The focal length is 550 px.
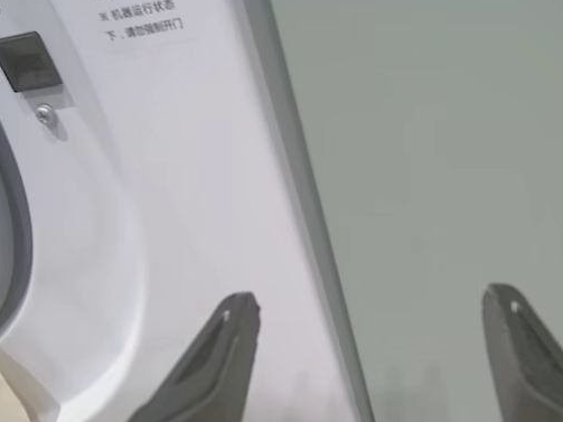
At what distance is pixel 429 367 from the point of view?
0.279 m

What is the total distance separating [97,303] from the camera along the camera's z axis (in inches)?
12.91

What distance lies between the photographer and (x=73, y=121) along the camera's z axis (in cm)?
26.0

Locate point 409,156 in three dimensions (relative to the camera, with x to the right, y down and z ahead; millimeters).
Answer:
(50, -22, 214)

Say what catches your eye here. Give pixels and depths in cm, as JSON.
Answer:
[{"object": "washing machine", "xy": [161, 202], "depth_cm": 25.2}]

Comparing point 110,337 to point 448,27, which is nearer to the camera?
point 448,27

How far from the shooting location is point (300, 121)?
22.0 cm

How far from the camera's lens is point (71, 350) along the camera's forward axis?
0.360 m

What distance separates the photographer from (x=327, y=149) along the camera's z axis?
0.220 m

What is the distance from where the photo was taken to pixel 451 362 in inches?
10.77

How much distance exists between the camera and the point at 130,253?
0.298 m

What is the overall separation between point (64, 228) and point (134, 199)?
0.067m

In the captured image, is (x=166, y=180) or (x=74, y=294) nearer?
(x=166, y=180)

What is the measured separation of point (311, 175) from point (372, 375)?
125 millimetres

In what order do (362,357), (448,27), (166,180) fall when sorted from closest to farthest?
(448,27) → (166,180) → (362,357)

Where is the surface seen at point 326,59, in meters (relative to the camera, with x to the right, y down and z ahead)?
(0.016, -0.054, 0.200)

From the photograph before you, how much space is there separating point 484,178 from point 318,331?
12.0 centimetres

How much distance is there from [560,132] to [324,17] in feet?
0.319
